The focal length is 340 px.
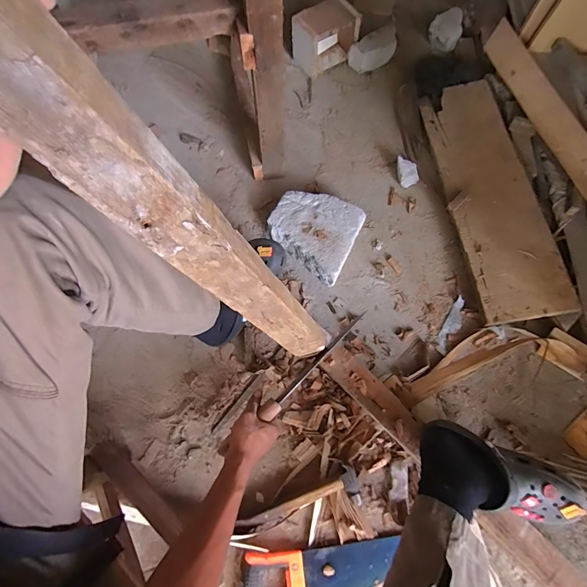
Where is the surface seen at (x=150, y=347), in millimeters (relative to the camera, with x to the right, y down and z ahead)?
(-319, 120, 766)

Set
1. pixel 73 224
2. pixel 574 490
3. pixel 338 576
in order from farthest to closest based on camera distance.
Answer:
pixel 338 576, pixel 574 490, pixel 73 224

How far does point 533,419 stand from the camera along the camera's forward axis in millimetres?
699

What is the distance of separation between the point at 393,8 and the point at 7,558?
1525mm

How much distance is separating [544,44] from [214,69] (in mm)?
930

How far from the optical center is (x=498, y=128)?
88.2 cm

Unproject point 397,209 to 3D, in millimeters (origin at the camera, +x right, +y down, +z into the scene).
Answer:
(262, -213, 860)

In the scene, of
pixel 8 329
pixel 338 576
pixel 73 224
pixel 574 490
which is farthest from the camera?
pixel 338 576

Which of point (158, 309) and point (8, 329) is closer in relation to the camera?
point (8, 329)

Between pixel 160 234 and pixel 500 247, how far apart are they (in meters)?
0.764

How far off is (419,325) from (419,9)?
3.526ft

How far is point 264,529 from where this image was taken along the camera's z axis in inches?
24.72

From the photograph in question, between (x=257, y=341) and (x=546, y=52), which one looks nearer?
(x=257, y=341)

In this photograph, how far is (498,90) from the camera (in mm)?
928

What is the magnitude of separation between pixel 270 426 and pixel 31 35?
0.548m

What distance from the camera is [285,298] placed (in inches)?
17.89

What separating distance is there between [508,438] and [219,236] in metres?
0.715

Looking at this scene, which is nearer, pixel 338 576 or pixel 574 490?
pixel 574 490

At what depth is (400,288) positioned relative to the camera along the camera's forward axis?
0.794 meters

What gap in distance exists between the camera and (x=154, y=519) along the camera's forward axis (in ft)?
1.908

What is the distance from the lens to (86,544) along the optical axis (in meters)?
0.398

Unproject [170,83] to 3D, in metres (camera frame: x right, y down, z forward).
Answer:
(-0.355, -0.604, 0.981)

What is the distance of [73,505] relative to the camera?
37.9 centimetres
